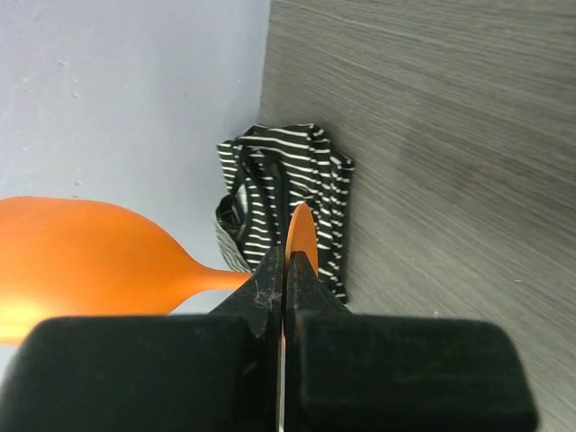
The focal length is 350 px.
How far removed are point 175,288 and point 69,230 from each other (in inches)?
2.29

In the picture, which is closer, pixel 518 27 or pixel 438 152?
pixel 518 27

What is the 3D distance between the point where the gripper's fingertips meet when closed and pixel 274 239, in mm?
207

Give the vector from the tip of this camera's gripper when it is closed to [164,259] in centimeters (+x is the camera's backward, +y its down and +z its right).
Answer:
(-2.1, 0.3, -5.8)

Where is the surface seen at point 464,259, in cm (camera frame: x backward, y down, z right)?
(-20.6, 2.5, 10.4)

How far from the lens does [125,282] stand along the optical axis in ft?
0.54

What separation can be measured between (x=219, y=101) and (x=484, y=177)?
296 mm

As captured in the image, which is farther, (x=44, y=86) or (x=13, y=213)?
(x=44, y=86)

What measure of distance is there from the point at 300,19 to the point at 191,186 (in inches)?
9.29

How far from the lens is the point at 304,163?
0.28 metres

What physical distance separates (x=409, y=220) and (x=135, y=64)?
0.28 meters

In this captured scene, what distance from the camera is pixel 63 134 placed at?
1.068ft

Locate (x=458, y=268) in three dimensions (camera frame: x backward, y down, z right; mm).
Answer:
(-210, 31, 102)

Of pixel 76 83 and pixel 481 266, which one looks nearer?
pixel 481 266

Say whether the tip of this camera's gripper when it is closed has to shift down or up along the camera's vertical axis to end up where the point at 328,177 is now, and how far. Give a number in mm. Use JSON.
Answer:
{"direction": "up", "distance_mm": 47}

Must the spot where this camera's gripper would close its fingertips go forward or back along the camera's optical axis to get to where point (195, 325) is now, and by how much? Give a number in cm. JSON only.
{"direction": "back", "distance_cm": 11.5}

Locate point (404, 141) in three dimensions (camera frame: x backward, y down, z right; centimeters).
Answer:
(-22.2, -4.8, 7.3)

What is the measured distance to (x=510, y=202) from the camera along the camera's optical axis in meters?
0.18

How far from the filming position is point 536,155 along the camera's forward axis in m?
0.16

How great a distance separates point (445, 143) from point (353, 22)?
10.5cm

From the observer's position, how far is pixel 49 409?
30 millimetres

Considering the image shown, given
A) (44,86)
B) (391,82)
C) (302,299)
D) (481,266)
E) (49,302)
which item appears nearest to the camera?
(302,299)

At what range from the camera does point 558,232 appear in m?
0.16

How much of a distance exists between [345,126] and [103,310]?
0.20m

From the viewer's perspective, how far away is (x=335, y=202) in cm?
26.6

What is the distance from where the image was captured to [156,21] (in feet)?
1.04

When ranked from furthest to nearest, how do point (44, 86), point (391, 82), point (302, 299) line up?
point (44, 86) > point (391, 82) > point (302, 299)
